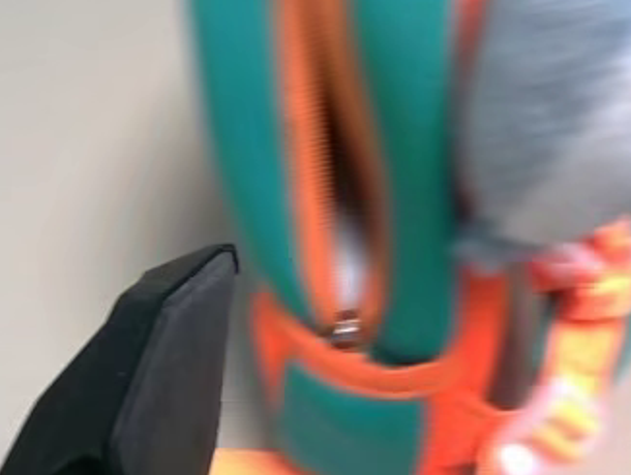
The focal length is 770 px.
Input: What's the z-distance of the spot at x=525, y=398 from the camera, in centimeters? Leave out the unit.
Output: 24.8
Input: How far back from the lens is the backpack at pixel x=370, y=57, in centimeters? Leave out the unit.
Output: 18.5
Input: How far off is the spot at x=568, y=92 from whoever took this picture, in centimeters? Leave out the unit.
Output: 14.5
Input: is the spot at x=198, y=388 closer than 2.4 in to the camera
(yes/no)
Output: no
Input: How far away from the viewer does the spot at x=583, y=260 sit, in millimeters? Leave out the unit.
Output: 237
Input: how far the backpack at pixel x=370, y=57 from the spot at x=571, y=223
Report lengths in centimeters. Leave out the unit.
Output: 6.3
